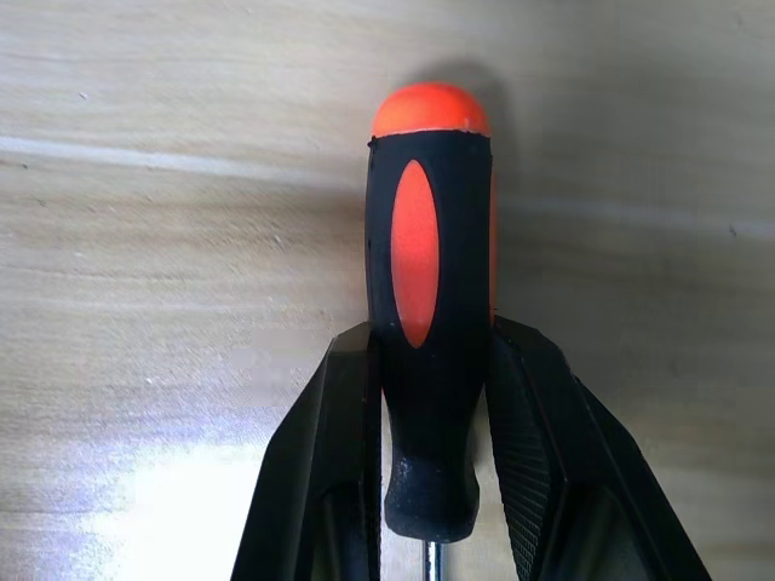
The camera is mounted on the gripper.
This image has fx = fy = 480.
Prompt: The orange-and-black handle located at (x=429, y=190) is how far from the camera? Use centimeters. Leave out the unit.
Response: 8.4

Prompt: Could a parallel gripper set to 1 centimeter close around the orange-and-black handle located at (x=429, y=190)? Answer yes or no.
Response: No.

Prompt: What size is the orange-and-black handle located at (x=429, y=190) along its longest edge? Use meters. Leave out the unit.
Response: 0.088

